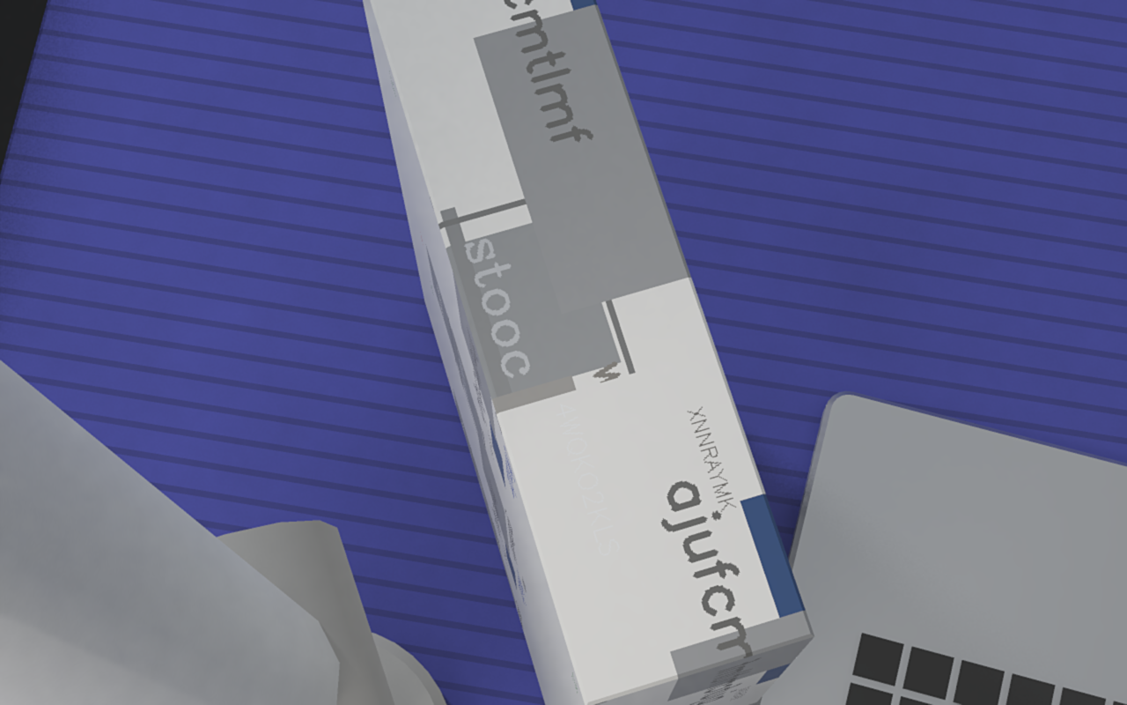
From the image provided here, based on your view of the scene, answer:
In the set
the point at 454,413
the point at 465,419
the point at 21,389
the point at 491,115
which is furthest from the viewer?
the point at 454,413

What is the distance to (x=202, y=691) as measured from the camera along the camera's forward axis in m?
0.35

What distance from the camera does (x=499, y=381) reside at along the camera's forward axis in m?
0.43

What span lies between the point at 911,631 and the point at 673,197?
19.7 centimetres

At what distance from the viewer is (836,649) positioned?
69.9 cm

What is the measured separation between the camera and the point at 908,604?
0.70 metres

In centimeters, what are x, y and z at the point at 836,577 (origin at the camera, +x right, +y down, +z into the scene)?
(10.2, 8.4, 70.7)

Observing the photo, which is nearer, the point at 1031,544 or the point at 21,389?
the point at 21,389

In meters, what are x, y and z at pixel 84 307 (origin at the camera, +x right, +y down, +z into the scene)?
(-0.191, -0.018, 0.749)

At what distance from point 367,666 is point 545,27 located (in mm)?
173

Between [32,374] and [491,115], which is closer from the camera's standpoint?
[491,115]

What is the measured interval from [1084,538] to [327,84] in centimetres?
35.2

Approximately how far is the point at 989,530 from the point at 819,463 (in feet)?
0.23

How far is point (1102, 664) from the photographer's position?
698 mm

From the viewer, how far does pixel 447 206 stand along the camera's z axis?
0.45 m

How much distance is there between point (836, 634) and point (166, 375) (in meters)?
0.28

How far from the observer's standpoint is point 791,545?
2.346ft

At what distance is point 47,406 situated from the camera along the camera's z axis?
0.877 feet

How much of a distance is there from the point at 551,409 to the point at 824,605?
300mm

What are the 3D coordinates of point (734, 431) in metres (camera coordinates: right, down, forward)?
(0.039, 0.018, 0.431)

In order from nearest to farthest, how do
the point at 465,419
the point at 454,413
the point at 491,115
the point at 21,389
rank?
the point at 21,389 < the point at 491,115 < the point at 465,419 < the point at 454,413

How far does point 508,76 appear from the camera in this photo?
0.46 metres
